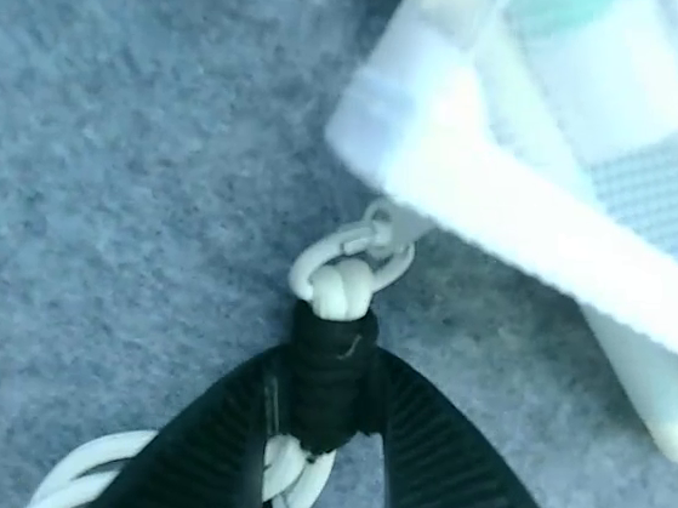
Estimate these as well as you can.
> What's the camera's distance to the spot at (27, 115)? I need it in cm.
approx. 11.1 cm
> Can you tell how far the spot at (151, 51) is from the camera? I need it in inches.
approx. 4.2 in
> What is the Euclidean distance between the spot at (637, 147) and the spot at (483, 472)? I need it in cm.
approx. 6.4 cm
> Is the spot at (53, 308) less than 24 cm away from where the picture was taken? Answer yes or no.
yes
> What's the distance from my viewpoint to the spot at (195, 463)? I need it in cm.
approx. 9.0 cm
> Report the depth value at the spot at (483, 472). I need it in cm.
approx. 8.8 cm
